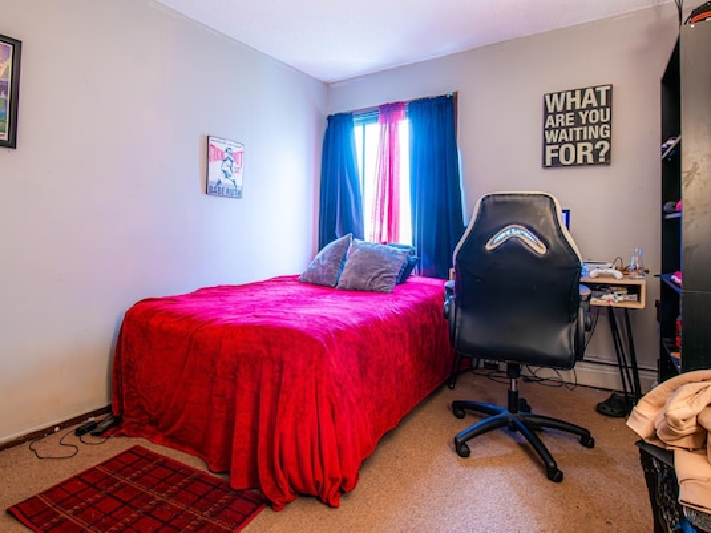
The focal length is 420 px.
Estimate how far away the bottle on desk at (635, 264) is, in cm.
272.1
